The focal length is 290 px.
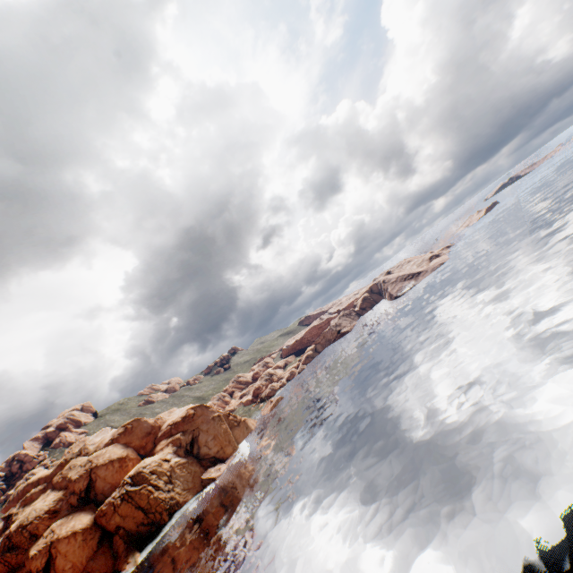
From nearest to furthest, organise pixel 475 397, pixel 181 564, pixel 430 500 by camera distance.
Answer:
pixel 430 500, pixel 475 397, pixel 181 564

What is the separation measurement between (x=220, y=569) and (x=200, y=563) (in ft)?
25.8

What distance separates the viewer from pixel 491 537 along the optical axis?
21359 mm

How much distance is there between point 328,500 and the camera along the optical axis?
125 feet

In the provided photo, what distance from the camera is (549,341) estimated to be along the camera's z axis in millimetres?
35812

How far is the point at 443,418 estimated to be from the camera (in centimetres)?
3669

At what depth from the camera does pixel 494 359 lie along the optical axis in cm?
4028

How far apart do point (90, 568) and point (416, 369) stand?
3400 inches

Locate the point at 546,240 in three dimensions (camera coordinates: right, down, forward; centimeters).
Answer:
(6065, -1075, 6681)

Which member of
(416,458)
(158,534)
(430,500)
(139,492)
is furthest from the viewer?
(139,492)

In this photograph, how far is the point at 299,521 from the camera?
38375 millimetres

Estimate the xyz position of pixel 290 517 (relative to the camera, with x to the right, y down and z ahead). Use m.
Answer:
(0.57, 32.67, 40.59)

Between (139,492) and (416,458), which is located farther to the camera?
(139,492)

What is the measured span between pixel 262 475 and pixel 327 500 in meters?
26.4

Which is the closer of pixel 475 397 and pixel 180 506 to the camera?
pixel 475 397

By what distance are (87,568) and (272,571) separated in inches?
2532

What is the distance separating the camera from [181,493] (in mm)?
78500

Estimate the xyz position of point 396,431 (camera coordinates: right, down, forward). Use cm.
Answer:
(1583, 2087, 4134)

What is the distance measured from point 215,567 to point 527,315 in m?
60.6

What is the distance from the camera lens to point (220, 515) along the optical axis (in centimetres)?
5691

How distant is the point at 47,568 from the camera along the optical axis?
68.9 metres

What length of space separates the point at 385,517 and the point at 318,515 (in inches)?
438

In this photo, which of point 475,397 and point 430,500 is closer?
point 430,500
